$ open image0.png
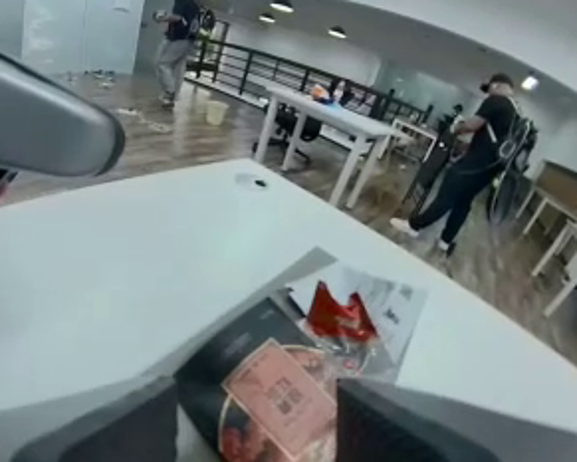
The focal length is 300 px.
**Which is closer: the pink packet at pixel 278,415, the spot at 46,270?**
pink packet at pixel 278,415

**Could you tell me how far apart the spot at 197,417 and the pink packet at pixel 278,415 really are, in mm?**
39

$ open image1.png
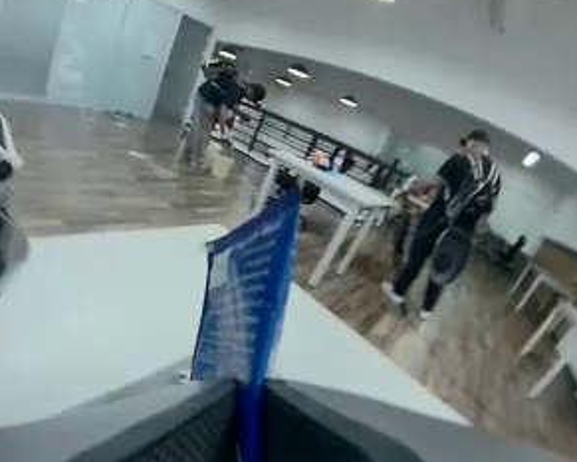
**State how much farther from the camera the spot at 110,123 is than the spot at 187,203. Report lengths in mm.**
1314

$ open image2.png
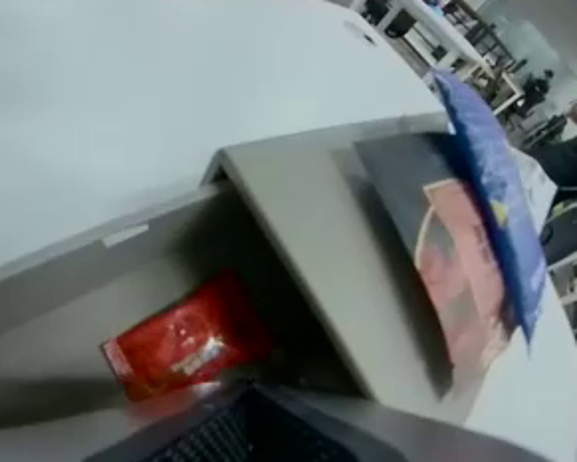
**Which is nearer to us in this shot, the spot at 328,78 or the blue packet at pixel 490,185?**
blue packet at pixel 490,185

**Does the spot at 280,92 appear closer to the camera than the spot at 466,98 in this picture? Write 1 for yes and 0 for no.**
0

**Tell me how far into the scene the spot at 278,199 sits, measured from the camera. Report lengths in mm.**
80

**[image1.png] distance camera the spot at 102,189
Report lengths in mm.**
2180

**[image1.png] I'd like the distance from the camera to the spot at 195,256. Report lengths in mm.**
505

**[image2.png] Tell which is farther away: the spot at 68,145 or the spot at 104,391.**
spot at 68,145

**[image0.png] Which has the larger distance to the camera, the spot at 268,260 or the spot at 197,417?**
spot at 268,260

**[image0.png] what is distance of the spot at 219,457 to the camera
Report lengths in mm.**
113

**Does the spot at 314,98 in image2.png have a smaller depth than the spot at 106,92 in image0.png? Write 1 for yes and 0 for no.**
1

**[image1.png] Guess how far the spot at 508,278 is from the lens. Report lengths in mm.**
5299

